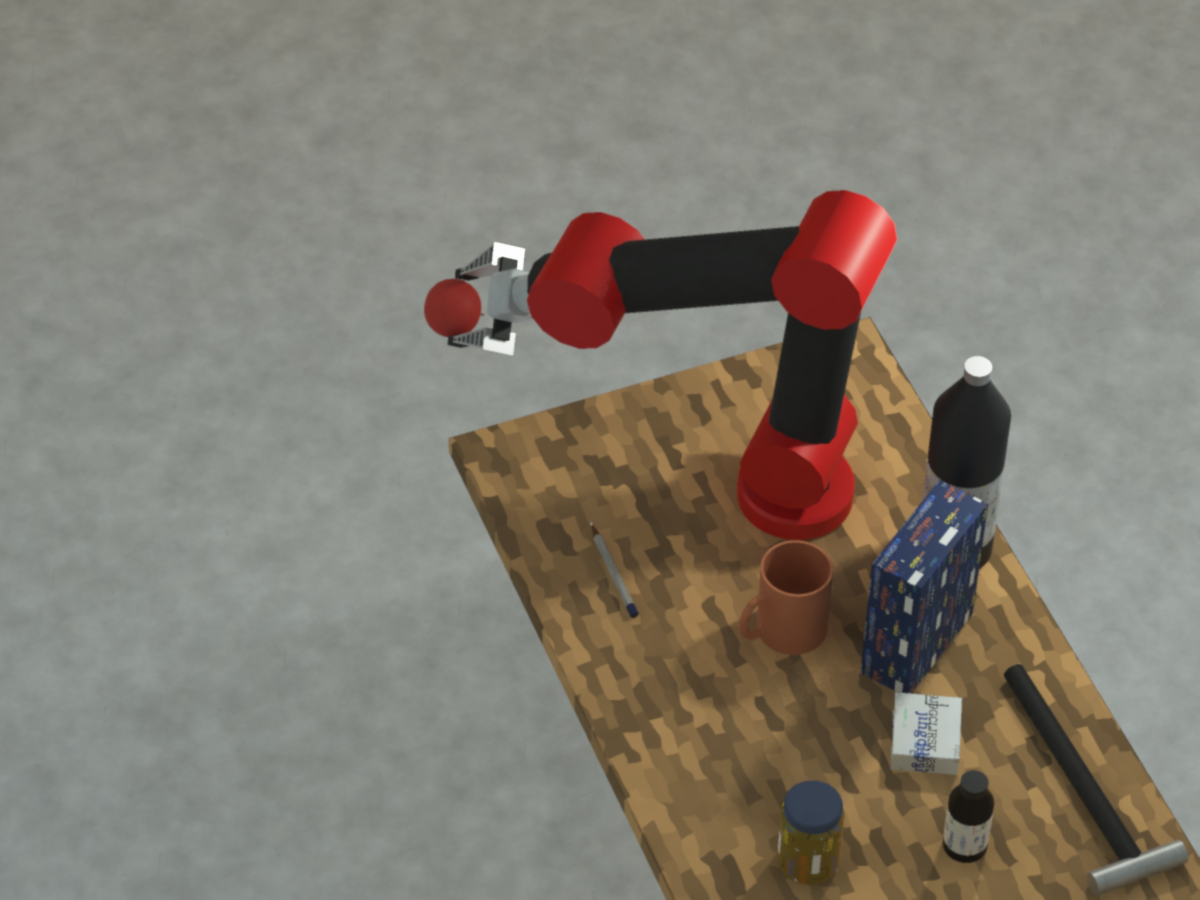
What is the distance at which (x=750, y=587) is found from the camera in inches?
161.35

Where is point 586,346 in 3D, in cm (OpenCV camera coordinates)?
(-1.5, -11.5, 393.2)

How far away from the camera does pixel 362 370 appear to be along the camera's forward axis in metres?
5.529

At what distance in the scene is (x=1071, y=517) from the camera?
5.343m

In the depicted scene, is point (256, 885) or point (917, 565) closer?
point (917, 565)

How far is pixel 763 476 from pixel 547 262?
0.385 meters

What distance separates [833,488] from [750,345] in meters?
1.434

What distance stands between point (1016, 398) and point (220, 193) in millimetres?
1344

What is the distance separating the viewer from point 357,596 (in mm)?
5231

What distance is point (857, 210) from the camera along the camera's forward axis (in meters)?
3.850

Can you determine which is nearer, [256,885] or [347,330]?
[256,885]

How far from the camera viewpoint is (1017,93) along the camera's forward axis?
5.958 metres

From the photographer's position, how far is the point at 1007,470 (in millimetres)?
5404

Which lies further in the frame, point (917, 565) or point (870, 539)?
point (870, 539)

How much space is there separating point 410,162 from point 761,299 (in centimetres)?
204.2

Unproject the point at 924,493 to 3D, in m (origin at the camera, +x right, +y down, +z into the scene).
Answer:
(0.373, 0.050, 4.062)

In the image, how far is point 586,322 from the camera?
153.67 inches
